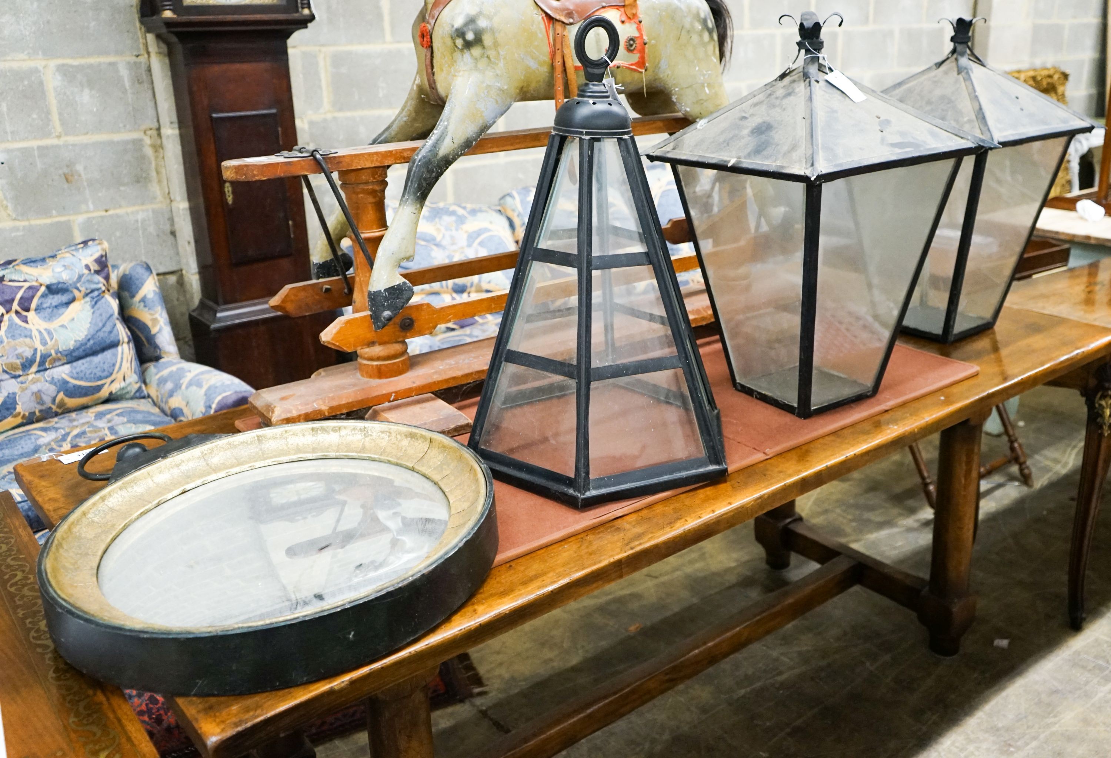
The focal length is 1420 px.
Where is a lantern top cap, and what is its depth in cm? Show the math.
Position in the image: (814, 128)
Opposite edges: (648, 154), (994, 144)
Span in pixels = sqrt((994 - 648)^2 + (154 - 144)^2) = 346 px
Real span ≈ 57.1 cm
Distance = focal length * real span / span in pixels = 1420 * 57.1 / 346 = 234.3 cm
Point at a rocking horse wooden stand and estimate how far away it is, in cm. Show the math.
Position in the image: (417, 318)
Opposite edges: (253, 398), (687, 124)
Span in pixels = sqrt((687 - 253)^2 + (398 - 124)^2) = 513 px
Real span ≈ 93.3 cm
Distance = focal length * real span / span in pixels = 1420 * 93.3 / 513 = 258.3 cm
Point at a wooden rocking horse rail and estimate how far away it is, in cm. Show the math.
Position in the image: (412, 147)
Opposite edges: (226, 173), (689, 123)
Span in pixels = sqrt((689 - 226)^2 + (173 - 123)^2) = 466 px
Real span ≈ 81.5 cm
Distance = focal length * real span / span in pixels = 1420 * 81.5 / 466 = 248.3 cm
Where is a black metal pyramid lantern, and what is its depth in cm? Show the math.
Position in the image: (597, 327)
Opposite edges: (587, 20), (600, 500)
Span in pixels = sqrt((600 - 587)^2 + (500 - 20)^2) = 480 px
Real span ≈ 73.4 cm
Distance = focal length * real span / span in pixels = 1420 * 73.4 / 480 = 217.1 cm
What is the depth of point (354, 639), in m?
1.876
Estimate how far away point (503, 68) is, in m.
2.631
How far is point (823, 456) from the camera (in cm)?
236.1
